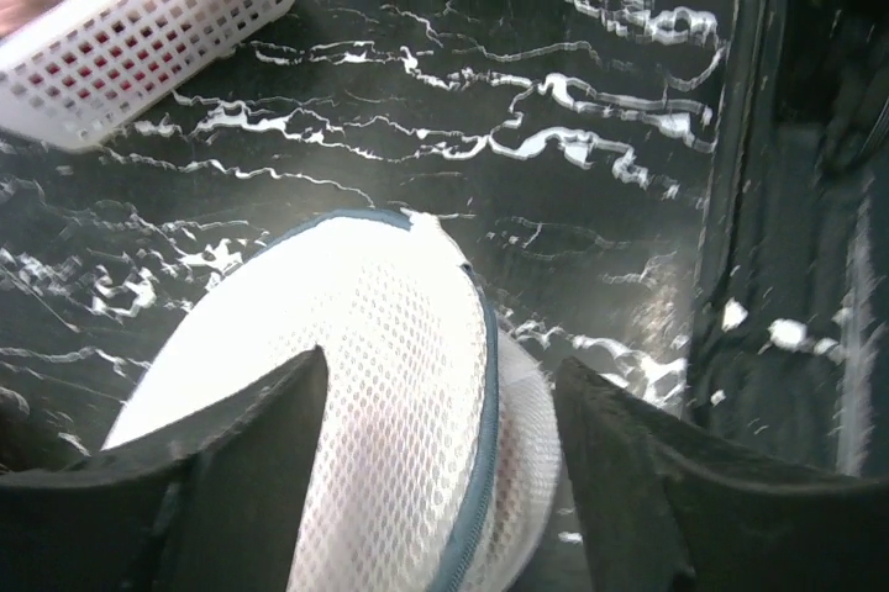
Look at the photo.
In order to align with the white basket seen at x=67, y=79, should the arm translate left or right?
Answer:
left
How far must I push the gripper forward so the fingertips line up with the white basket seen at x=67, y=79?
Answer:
202 mm
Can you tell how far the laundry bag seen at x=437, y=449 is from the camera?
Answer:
146 mm
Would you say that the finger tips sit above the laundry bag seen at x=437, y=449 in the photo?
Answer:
yes
